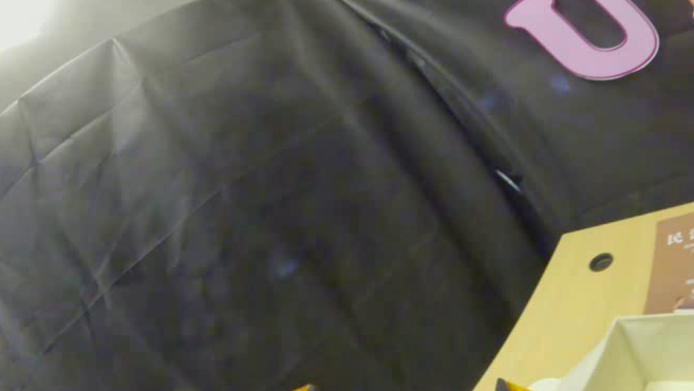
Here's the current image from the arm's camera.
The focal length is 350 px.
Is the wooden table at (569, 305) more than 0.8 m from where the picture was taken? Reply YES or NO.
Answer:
NO
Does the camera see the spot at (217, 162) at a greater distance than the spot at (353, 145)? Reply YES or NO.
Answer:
NO
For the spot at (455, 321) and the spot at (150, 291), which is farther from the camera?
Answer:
The spot at (455, 321) sits farther back.
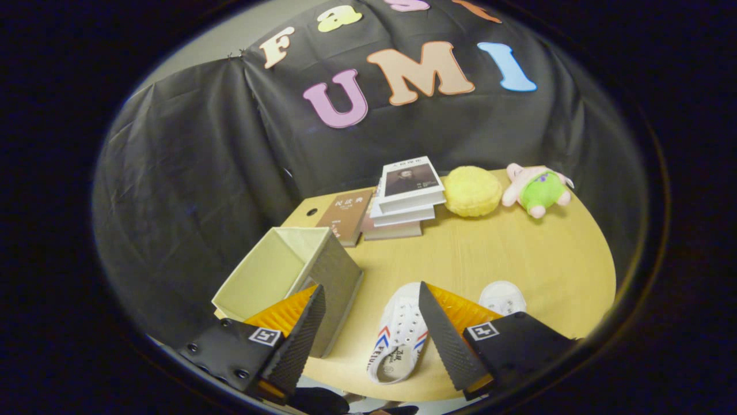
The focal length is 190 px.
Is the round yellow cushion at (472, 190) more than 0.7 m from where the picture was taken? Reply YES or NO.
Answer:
NO
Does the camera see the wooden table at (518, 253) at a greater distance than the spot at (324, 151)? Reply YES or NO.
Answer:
NO
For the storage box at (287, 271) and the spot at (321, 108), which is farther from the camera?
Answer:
The spot at (321, 108) sits farther back.
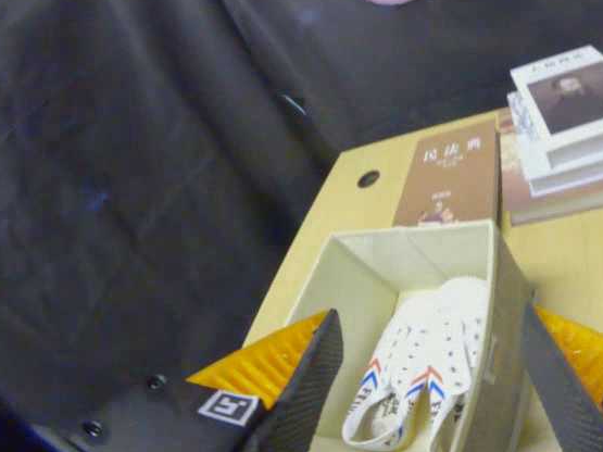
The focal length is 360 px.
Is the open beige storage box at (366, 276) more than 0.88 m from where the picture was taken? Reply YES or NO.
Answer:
NO
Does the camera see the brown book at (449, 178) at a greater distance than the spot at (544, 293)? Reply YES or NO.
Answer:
YES
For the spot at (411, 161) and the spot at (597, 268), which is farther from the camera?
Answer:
The spot at (411, 161) sits farther back.
